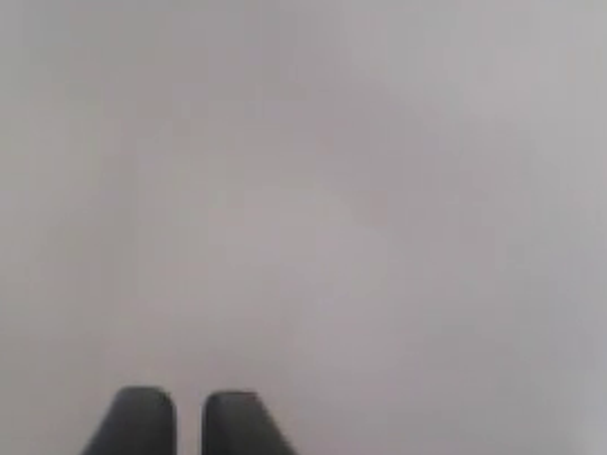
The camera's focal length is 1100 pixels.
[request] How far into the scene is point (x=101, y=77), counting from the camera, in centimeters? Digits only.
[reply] 79.8
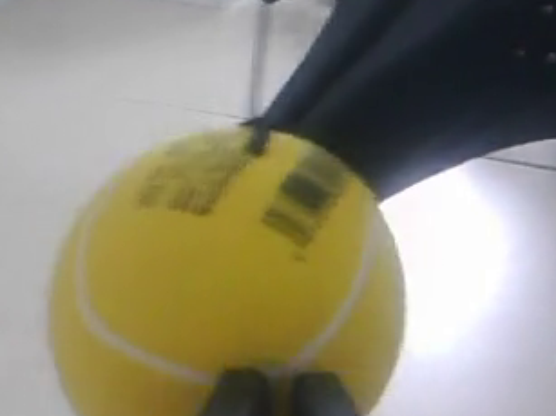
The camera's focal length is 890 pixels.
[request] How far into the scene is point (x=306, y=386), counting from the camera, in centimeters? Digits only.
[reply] 11.1
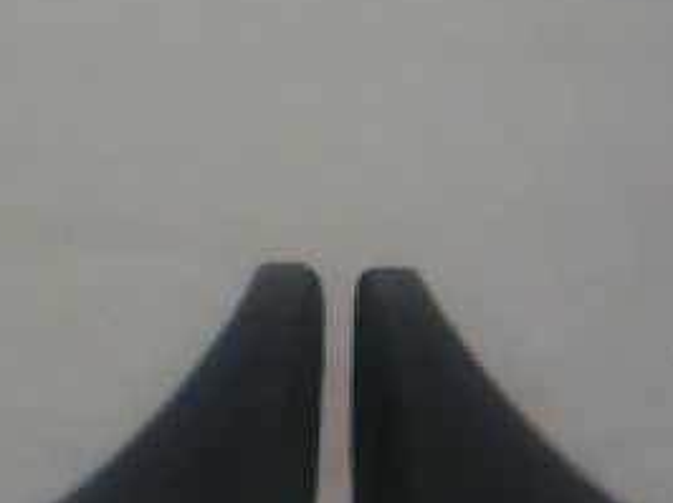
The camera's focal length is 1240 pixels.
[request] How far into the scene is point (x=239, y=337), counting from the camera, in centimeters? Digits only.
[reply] 9.9
